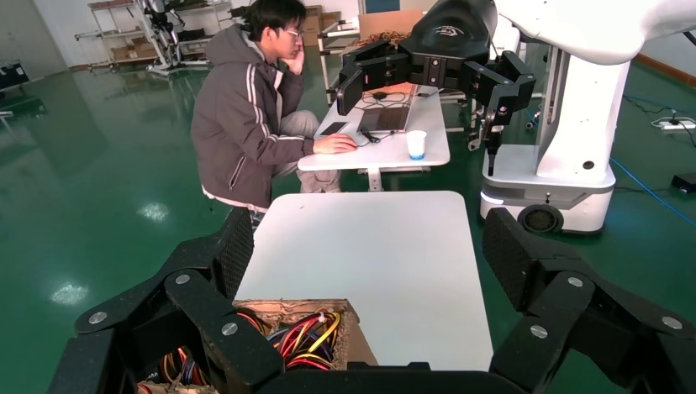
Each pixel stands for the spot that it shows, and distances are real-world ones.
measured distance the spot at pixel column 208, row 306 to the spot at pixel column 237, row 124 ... 1.204 metres
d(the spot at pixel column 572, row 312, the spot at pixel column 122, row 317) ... 0.113 metres
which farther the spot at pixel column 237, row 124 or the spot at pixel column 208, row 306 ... the spot at pixel column 237, row 124
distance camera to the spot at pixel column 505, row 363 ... 0.075 metres
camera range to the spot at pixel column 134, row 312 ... 0.095 metres
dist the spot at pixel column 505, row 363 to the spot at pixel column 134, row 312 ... 0.091 metres
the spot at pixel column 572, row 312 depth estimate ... 0.090 metres
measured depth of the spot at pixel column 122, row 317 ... 0.092 metres
